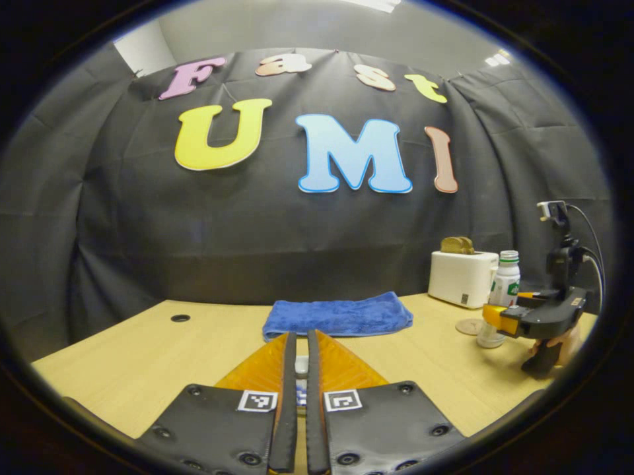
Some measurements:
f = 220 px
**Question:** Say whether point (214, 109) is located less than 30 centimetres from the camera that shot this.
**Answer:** no

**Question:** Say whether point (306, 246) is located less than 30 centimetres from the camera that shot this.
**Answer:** no

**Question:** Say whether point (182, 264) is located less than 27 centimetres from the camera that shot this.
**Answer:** no

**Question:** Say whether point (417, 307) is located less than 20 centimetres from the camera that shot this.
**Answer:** no

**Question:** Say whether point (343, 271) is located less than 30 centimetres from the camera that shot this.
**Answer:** no

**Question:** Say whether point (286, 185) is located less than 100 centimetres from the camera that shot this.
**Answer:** yes

